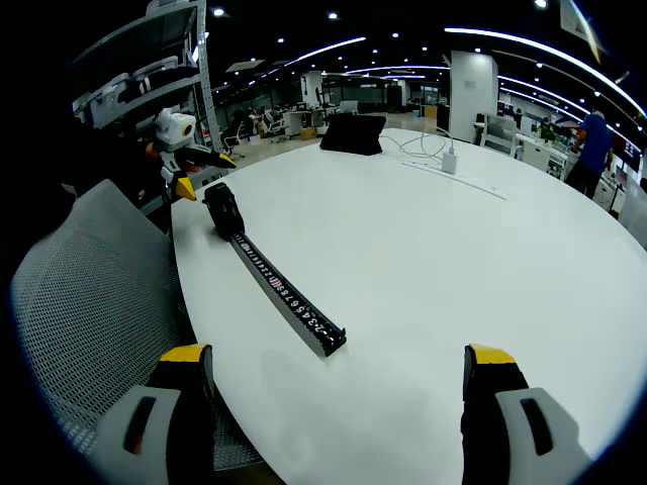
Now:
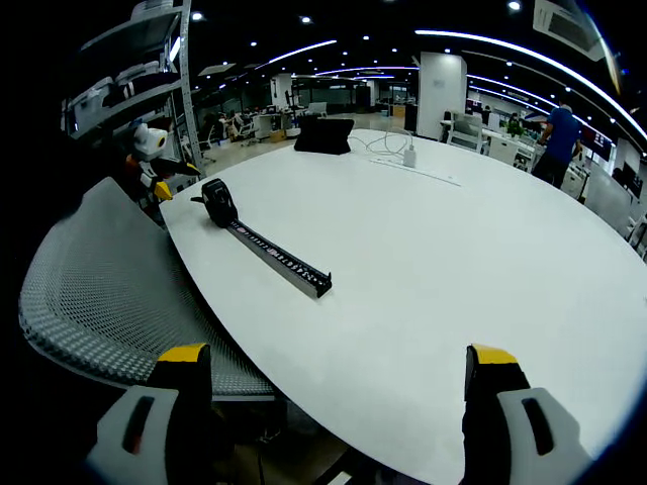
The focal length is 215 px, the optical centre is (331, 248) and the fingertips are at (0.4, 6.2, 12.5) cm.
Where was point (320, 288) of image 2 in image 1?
[329, 345]
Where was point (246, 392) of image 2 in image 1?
[224, 460]
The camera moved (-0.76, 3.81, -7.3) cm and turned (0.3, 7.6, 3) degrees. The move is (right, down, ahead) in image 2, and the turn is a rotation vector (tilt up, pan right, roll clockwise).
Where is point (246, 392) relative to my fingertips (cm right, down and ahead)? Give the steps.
In image 1: (224, 460)
Lens distortion: too large to triangulate
Depth by eye: about 14.0 cm
Right of the camera: about -7.2 cm
Down from the camera: about 12.1 cm
From the fingertips = (right, down, depth) - fingertips = (-7.2, 12.1, 14.0) - (0.4, 6.2, 12.5) = (-7.6, 5.9, 1.5) cm
Between the fingers? no
